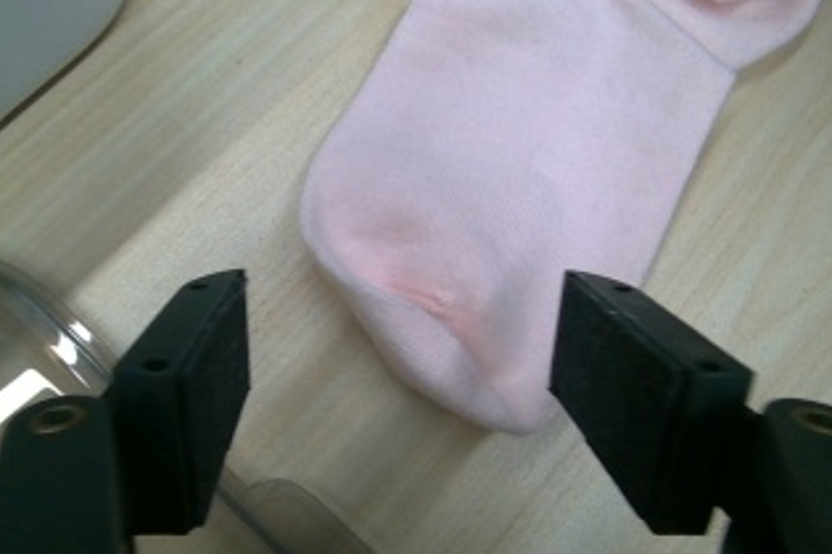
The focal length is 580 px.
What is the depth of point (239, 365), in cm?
9.7
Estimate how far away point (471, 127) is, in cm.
14.3
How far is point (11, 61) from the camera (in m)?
0.12
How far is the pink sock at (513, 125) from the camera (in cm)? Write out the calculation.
Real size ≈ 8.2 cm
Edge pixels: (388, 45), (665, 224)
Size in the image = sqrt((665 - 388)^2 + (224 - 45)^2) = 330 px
Depth = focal length * real size / size in the image = 580 * 8.2 / 330 = 14.4 cm
